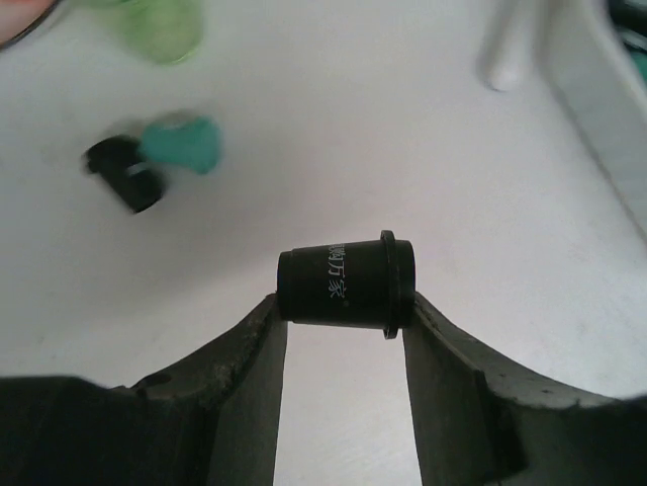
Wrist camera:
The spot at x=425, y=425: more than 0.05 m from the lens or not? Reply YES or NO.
YES
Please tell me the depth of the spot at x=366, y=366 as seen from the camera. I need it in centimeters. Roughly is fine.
26 cm
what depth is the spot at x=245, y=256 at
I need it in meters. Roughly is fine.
0.26 m
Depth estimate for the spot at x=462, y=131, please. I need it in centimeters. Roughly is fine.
27 cm
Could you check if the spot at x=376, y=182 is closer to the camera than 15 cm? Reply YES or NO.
NO
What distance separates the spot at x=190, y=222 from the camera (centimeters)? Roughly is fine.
26 cm
